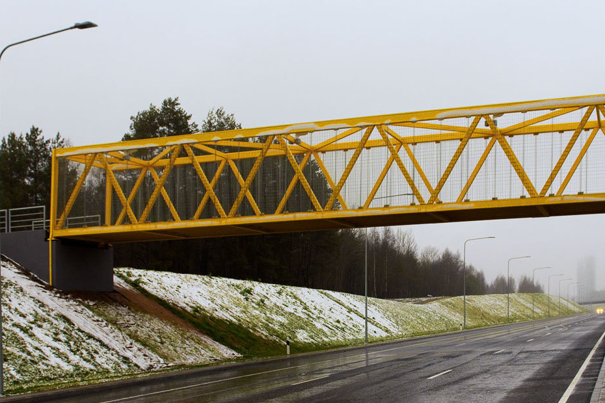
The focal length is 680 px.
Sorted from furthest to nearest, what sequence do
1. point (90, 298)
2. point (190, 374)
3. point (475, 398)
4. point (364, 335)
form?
point (364, 335)
point (90, 298)
point (190, 374)
point (475, 398)

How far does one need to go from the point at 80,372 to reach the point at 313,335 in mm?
22090

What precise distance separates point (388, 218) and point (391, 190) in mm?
1102

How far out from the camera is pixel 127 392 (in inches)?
745

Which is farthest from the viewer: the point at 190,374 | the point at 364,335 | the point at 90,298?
the point at 364,335

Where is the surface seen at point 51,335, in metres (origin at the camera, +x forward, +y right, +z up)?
(23.30, -8.56, -4.56)

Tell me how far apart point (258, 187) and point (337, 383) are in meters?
9.51

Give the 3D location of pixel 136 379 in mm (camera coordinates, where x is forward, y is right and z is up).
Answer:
(21770, -5320, -5699)

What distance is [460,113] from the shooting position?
76.8 ft

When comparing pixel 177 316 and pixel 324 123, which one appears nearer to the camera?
pixel 324 123

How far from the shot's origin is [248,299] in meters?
43.5

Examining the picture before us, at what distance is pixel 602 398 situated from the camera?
585 inches

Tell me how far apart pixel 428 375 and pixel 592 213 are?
9.11m

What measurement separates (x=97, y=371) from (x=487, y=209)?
1409cm

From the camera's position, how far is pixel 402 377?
20.9 meters

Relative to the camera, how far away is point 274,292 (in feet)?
161

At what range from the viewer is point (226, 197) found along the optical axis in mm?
28464

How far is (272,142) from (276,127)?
70 cm

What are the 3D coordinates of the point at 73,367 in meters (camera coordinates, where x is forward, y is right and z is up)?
(21.88, -7.35, -5.33)

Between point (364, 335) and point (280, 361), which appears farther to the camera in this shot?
point (364, 335)

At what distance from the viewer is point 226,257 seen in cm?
6993

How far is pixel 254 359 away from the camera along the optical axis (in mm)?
30167
